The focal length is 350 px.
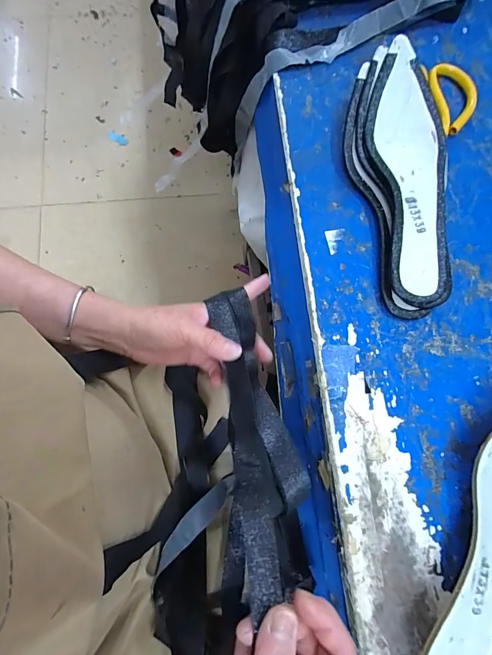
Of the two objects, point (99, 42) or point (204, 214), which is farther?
point (99, 42)

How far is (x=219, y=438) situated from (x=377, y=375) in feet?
0.65

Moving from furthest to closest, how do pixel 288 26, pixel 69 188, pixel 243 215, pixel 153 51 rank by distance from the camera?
pixel 153 51
pixel 69 188
pixel 243 215
pixel 288 26

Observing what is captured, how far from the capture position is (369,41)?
409mm

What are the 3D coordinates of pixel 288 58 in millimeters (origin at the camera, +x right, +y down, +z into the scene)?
(49, -307, 397)

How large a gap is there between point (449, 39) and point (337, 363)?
43.0cm

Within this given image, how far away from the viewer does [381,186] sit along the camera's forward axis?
0.35 m

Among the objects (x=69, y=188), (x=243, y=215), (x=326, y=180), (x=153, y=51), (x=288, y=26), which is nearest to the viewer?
(x=326, y=180)

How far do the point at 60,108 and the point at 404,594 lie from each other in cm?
149.0

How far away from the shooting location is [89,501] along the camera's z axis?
0.22 meters

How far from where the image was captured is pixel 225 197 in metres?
1.11

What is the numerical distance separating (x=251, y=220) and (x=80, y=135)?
34.42 inches

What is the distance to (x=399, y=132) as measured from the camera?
0.35 meters

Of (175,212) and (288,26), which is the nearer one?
(288,26)

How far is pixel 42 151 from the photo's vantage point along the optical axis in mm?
1122

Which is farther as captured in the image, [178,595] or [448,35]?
[448,35]

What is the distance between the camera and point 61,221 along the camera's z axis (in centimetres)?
104.9

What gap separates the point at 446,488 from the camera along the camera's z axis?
0.29 m

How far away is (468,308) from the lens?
0.34m

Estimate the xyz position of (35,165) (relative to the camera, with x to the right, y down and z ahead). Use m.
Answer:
(-0.671, -0.517, 1.107)

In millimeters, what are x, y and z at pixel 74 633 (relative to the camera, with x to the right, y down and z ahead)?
(-87, 156, 177)

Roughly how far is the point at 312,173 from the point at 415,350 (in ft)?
0.68

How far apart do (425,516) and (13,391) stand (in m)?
0.32
